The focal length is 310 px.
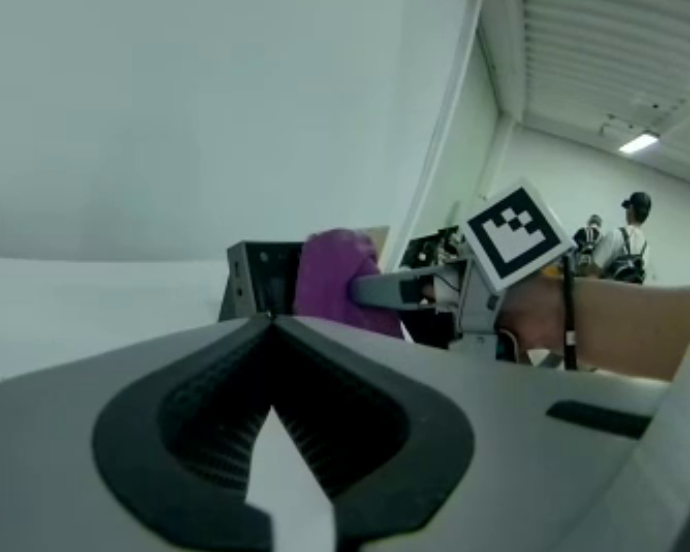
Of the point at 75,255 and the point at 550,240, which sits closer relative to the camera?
the point at 550,240

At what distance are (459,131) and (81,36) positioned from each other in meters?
3.024

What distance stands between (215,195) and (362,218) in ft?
2.439

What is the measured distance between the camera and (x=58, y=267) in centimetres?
28.5

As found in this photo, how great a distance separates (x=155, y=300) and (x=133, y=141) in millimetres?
254

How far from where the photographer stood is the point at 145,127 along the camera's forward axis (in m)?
0.371

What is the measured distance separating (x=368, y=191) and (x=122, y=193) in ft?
2.956

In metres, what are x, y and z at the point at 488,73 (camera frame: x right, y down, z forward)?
(1.735, -2.096, 2.973)

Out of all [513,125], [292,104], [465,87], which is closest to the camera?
[292,104]

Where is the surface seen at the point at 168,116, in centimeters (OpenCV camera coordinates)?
(-27.7, -24.2, 39.3)

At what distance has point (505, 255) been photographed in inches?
9.46

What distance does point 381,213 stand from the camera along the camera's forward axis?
137.9 centimetres

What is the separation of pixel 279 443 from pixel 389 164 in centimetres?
114.1

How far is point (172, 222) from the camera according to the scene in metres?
0.512

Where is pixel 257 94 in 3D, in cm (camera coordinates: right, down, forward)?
(-16.1, -34.8, 51.4)

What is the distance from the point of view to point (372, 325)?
33.0 centimetres

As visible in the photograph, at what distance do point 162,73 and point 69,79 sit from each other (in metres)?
0.144

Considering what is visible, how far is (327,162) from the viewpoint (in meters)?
0.840

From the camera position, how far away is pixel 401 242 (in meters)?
1.776

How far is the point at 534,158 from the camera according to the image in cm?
445.7

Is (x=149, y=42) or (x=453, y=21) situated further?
(x=453, y=21)

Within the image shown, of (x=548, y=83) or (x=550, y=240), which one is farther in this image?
(x=548, y=83)

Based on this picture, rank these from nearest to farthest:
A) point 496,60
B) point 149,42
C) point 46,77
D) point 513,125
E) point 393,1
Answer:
point 46,77 < point 149,42 < point 393,1 < point 496,60 < point 513,125
